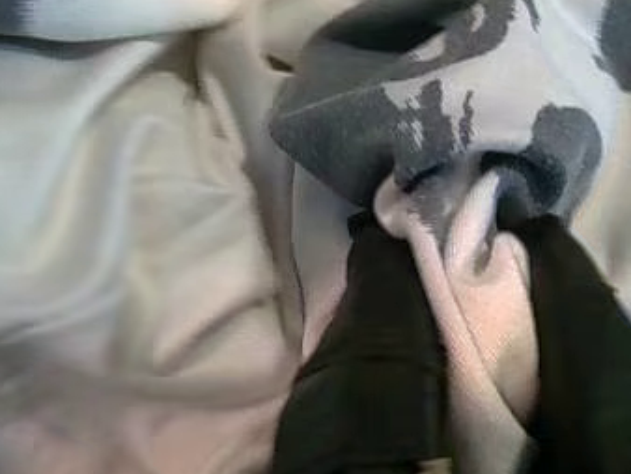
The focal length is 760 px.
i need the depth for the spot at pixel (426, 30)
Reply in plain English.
The depth is 118 mm.
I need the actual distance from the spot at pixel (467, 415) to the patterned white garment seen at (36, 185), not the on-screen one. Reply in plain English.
Just about 79 mm.
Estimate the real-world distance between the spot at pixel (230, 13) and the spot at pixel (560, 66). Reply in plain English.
My estimate is 69 mm.
